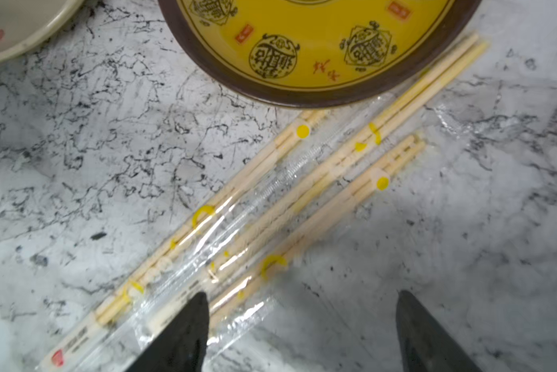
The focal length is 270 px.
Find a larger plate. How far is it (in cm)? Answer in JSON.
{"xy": [311, 13], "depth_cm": 12.9}
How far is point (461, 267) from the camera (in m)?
0.117
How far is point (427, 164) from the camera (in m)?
0.121
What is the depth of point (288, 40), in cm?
12.9
